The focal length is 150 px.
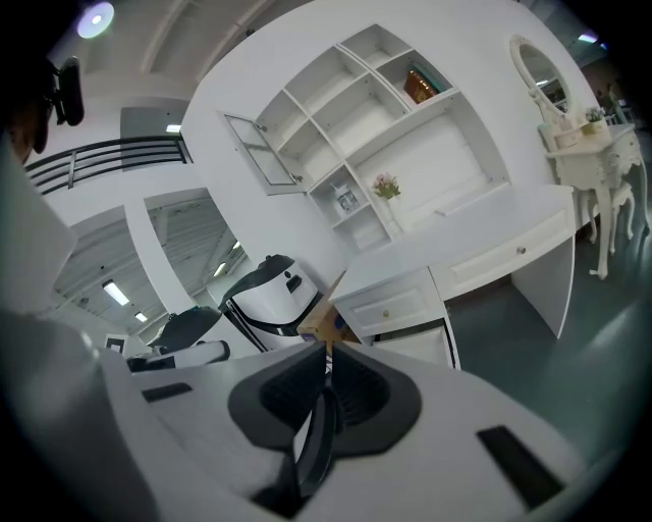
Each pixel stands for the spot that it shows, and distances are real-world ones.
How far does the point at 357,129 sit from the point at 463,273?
39.64 inches

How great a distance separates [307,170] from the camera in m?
1.020

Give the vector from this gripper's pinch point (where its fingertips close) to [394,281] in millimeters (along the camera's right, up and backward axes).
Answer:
(232, -8, -389)

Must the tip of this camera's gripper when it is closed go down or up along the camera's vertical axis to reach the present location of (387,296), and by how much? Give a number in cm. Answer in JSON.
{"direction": "down", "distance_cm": 6.3}

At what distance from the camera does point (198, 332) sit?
0.500 meters

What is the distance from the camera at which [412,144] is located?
0.727m

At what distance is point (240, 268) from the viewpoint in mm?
5124

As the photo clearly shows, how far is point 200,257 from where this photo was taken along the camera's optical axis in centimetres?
377.3

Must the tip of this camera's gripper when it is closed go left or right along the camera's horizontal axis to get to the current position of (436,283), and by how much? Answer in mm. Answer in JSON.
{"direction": "right", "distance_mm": 359}

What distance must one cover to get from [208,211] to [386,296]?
3.254 meters

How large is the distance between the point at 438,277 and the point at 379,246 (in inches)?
19.33

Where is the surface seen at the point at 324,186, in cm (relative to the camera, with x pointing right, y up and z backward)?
(-2.2, 47.4, -88.1)

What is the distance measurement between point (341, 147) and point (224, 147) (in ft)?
4.316

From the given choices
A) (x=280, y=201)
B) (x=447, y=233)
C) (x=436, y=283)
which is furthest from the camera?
(x=280, y=201)

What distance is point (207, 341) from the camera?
20.11 inches

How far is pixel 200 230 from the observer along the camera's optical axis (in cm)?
270.8

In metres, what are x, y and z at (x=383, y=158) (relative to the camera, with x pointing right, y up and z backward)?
(0.347, 0.659, -0.825)

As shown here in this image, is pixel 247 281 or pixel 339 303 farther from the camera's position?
pixel 247 281

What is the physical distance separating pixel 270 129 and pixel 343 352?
4.428 feet

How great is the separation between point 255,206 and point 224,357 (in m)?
1.511

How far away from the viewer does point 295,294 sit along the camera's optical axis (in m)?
1.010

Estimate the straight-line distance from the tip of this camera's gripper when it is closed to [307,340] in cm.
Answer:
72.6

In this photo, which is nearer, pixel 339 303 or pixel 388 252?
pixel 339 303

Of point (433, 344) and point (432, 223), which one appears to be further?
point (432, 223)

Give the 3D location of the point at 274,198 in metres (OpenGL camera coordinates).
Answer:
(-0.467, 0.571, -1.246)

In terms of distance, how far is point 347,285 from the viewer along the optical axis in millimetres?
655

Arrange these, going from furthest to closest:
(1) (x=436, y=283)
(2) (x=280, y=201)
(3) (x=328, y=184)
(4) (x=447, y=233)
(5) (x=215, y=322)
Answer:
(2) (x=280, y=201), (3) (x=328, y=184), (5) (x=215, y=322), (4) (x=447, y=233), (1) (x=436, y=283)
